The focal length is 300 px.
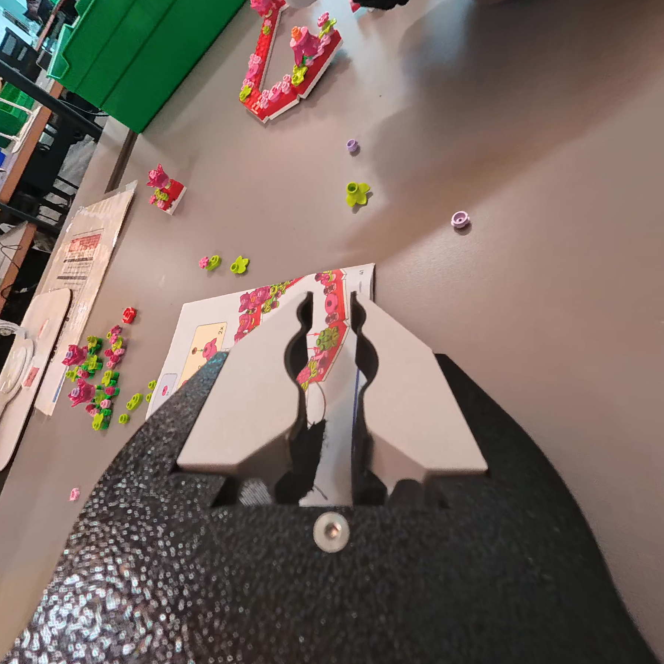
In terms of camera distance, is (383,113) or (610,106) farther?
(383,113)

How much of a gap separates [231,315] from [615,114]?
220 mm

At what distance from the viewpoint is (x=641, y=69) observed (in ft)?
0.393

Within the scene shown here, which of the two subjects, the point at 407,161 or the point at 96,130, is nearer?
the point at 407,161

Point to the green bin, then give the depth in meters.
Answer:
(146,45), 0.351 meters

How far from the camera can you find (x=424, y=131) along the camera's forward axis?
168mm

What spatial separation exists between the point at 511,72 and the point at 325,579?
21.9cm

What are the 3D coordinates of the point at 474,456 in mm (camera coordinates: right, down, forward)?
(31, 27, 67)

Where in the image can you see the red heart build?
(280, 64)

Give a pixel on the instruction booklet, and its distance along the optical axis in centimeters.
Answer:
(211, 334), 21.5 centimeters

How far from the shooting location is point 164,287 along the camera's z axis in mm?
271

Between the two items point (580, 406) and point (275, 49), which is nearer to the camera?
point (580, 406)

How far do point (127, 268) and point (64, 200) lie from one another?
13.522 ft

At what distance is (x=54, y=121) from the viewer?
135.4 centimetres

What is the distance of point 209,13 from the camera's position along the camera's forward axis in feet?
1.151

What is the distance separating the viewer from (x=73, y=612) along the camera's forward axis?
4.4 centimetres

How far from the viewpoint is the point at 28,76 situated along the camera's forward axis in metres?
2.342

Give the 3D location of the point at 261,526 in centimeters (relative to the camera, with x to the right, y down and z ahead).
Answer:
(-1.2, 3.3, 5.1)

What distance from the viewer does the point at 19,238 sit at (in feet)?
4.004

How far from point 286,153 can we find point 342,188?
0.075m
